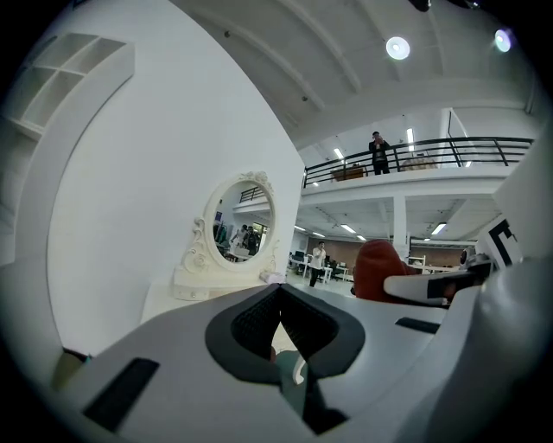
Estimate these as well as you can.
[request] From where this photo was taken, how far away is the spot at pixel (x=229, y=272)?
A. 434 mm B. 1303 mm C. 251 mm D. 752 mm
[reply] D
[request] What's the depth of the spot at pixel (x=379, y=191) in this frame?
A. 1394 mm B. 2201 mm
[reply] B
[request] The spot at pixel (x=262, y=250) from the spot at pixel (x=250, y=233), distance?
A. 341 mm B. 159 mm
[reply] B
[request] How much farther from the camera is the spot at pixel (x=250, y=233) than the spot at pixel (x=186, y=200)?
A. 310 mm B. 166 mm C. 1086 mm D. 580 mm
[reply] A
